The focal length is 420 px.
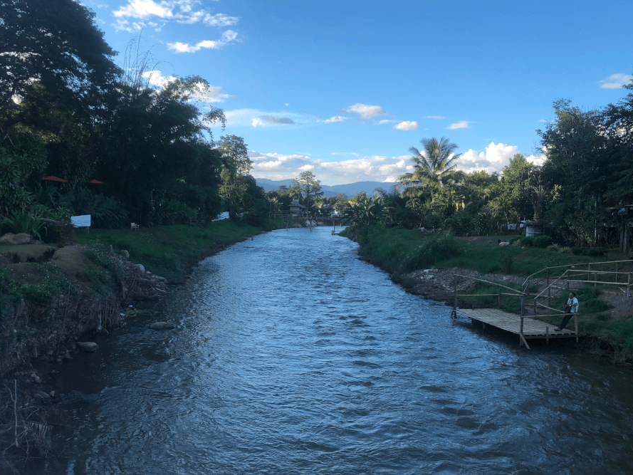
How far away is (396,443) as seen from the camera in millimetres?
10234

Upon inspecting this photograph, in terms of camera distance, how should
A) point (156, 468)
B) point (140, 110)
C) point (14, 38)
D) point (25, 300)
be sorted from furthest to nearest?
point (140, 110)
point (14, 38)
point (25, 300)
point (156, 468)

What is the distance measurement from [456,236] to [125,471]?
33824mm

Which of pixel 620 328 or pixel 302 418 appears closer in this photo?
pixel 302 418

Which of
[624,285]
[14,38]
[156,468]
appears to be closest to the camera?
[156,468]

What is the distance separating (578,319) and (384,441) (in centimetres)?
1126

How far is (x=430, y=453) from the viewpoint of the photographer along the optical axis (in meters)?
9.82

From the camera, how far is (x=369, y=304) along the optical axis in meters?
23.4

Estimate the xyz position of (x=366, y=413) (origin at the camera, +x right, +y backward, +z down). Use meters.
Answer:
(1.37, -11.60, 4.85)

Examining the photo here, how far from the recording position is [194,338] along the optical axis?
17010mm

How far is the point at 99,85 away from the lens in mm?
30933

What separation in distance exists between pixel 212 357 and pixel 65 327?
516 cm

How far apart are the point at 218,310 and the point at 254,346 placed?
570 cm

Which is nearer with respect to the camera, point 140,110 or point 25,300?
point 25,300

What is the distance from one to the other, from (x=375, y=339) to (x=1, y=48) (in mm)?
27874

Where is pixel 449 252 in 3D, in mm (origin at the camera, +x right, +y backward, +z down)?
(9694, -30651, 1093)

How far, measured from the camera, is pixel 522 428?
1083cm

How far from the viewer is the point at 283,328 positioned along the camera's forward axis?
62.0 ft

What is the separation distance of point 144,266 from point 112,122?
41.9 ft

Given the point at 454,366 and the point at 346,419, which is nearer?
the point at 346,419

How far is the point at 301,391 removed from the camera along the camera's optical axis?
1282 centimetres

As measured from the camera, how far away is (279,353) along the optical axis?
15.9 meters

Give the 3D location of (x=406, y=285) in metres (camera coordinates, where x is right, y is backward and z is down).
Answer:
(5.98, -27.82, 3.21)
